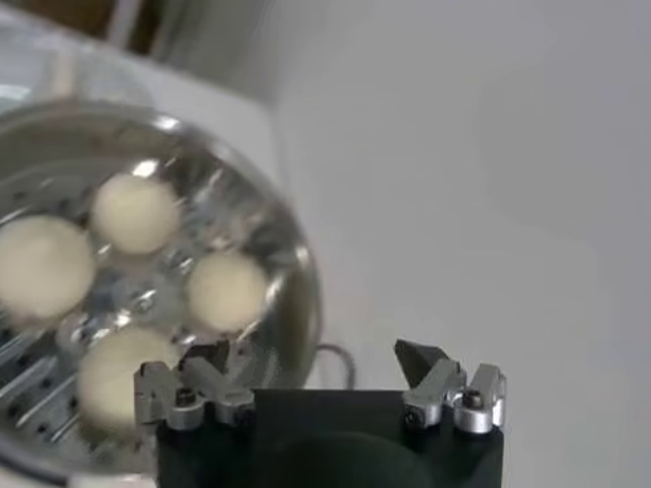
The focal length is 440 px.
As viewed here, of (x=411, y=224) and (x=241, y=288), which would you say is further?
(x=411, y=224)

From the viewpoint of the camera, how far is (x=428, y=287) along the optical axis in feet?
1.662

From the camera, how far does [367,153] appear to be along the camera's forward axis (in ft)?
2.038

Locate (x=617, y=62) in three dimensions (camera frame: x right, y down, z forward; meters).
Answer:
(0.237, -0.148, 0.376)

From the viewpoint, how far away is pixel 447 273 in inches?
19.23

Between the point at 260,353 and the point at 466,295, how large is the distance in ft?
0.721

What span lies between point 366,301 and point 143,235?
1.029ft

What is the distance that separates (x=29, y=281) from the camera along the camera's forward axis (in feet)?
0.935

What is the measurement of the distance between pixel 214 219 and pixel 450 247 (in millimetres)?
256

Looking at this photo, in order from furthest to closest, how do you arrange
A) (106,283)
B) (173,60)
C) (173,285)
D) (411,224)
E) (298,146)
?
(173,60), (298,146), (411,224), (173,285), (106,283)

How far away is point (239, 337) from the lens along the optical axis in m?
0.399

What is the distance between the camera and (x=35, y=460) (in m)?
0.232

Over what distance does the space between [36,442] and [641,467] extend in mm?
418

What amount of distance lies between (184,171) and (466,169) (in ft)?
0.973

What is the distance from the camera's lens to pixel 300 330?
1.280ft

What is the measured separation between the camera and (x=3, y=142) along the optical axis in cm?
30.5

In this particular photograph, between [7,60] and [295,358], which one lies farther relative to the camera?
[7,60]

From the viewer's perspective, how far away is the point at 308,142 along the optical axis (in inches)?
29.44

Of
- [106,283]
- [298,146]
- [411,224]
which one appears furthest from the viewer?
[298,146]

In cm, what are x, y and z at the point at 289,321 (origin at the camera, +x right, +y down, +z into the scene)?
(-3.4, 7.2, 40.6)

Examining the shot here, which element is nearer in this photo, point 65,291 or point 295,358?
point 65,291

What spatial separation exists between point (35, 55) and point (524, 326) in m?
0.735

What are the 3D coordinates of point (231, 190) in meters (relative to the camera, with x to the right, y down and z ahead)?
(-0.095, -0.054, 0.437)
